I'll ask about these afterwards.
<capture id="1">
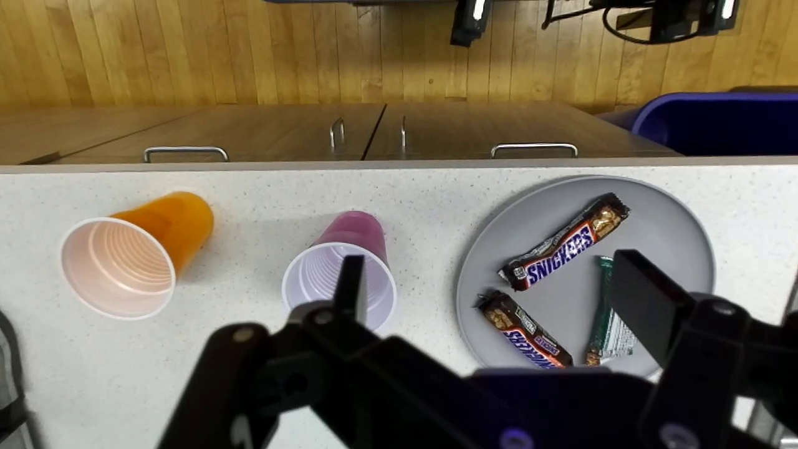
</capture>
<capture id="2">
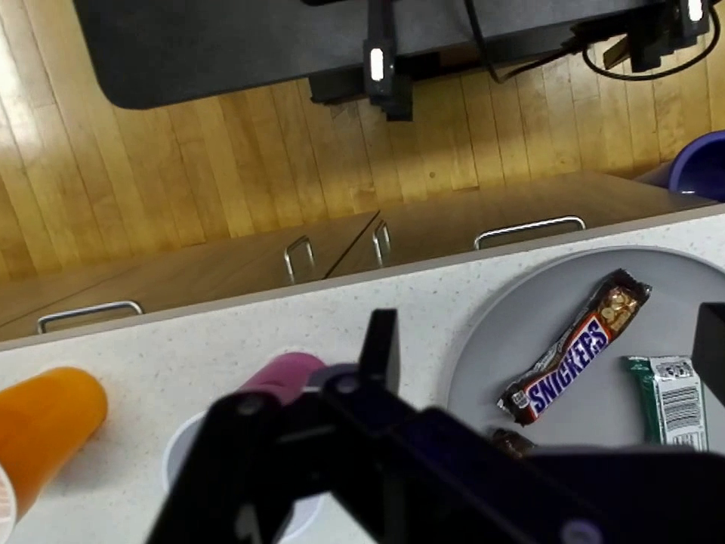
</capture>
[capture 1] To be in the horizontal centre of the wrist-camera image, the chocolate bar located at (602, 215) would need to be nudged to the left.
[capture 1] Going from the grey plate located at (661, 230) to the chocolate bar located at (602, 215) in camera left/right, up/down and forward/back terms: 7.1 centimeters left, 1.4 centimeters up and 2.7 centimeters back.
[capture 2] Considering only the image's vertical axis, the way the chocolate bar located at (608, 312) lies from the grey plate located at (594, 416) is up.
